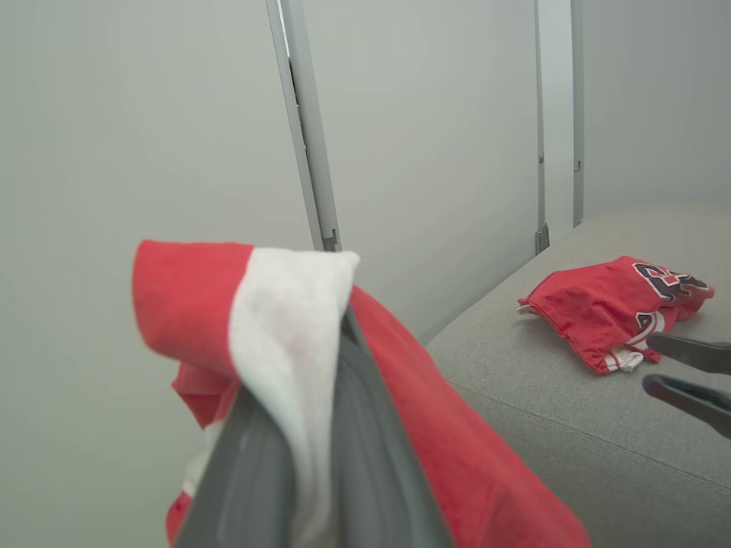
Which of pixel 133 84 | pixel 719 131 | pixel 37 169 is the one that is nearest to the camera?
pixel 37 169

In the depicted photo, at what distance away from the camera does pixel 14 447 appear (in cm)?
41.8

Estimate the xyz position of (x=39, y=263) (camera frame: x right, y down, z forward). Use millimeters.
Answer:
(-410, -12, 417)

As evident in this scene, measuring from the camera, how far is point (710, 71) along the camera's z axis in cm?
114.0

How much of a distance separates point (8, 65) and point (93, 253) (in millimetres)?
242

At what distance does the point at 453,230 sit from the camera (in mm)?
1153

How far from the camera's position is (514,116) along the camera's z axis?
1347 millimetres

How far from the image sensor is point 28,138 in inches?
15.38

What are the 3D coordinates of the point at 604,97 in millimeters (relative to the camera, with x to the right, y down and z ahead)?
(840, -623, 1370)

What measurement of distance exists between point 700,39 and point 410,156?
96.3cm

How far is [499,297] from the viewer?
0.735 meters

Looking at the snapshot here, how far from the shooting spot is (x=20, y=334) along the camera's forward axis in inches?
16.17

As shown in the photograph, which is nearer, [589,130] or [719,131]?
[719,131]

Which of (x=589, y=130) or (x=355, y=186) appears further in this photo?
(x=589, y=130)

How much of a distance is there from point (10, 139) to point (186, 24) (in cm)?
29.4

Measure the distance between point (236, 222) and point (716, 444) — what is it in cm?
65.1

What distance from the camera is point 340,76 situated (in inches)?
29.30

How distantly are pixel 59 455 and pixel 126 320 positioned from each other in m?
0.202

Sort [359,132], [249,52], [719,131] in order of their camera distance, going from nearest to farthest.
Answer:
[249,52] → [359,132] → [719,131]

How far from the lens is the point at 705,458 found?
0.370m

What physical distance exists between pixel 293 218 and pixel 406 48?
51.7 cm

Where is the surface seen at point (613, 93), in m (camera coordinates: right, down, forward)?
(0.855, -0.624, 1.343)
